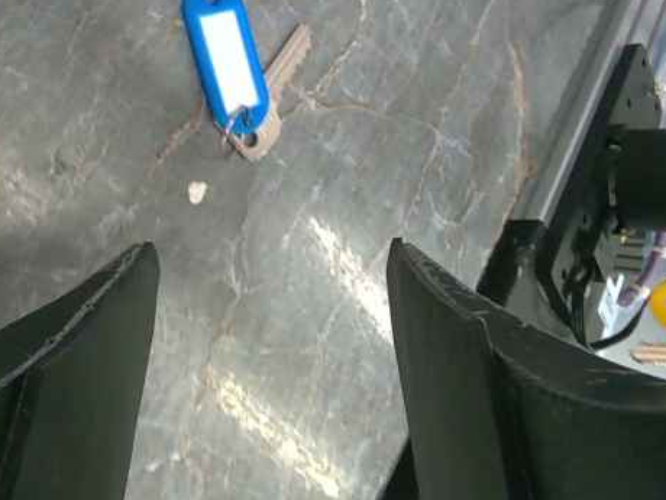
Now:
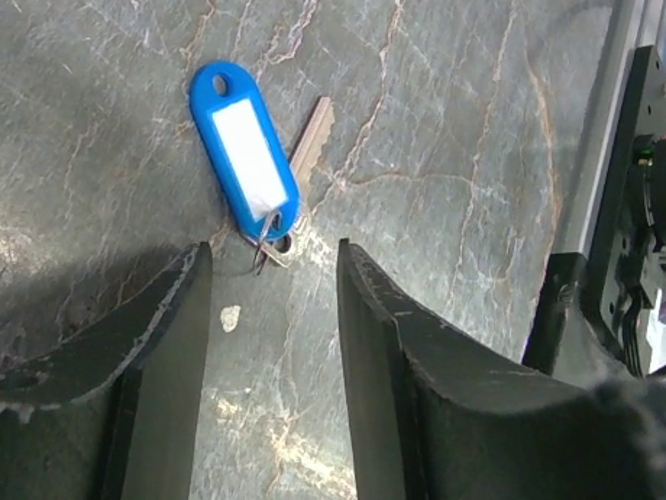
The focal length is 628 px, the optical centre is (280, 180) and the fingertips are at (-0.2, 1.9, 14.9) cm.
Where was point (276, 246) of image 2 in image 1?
[244, 141]
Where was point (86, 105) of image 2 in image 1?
out of view
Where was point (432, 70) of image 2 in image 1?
[410, 23]
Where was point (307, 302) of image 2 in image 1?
[268, 195]
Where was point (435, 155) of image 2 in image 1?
[403, 99]
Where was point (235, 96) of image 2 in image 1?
[222, 7]
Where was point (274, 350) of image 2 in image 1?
[233, 229]
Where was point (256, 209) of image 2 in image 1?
[230, 105]
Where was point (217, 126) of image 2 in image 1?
[203, 29]
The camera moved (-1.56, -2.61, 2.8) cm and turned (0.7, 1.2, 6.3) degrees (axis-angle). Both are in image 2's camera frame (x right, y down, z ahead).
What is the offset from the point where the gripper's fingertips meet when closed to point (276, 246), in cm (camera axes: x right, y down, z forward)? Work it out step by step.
In image 1: (244, 141)
Lens distortion: small
With the camera's turn undone = (244, 141) rotated by (-0.7, -1.2, -6.3) degrees = (227, 154)
Disparity in y = 154 - 246 = -92 px
Pixels from centre = 154 - 180 = -26 px
Depth = (focal length * move down - pixels from centre * move ahead) / disparity = (628 * (-2.61) - (-26) * 2.8) / (-92) = (-1639.08 - (-72.8)) / (-92) = -1566.28 / (-92) = 17.0 cm
Right of the camera = (x - centre x) * depth / focal length = (276 - 280) * 17.0 / 628 = -0.1 cm
Down from the camera = (y - centre y) * depth / focal length = (246 - 180) * 17.0 / 628 = 1.8 cm
Offset = (right, down, depth) - fingertips = (-0.1, 1.8, 17.0) - (-0.2, 1.9, 14.9) = (0.1, -0.1, 2.1) cm
Is that point where the fingertips would close? maybe
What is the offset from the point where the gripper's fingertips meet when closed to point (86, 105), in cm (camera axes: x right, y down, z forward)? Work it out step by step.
In image 1: out of view, so can't triangulate
Depth ~ 13.6 cm
Right of the camera = (x - centre x) * depth / focal length = (86 - 280) * 13.6 / 628 = -4.2 cm
Down from the camera = (y - centre y) * depth / focal length = (105 - 180) * 13.6 / 628 = -1.6 cm
Offset = (right, down, depth) - fingertips = (-4.2, -1.6, 13.6) - (-0.2, 1.9, 14.9) = (-4.0, -3.5, -1.3) cm
Is that point where the fingertips would close? no
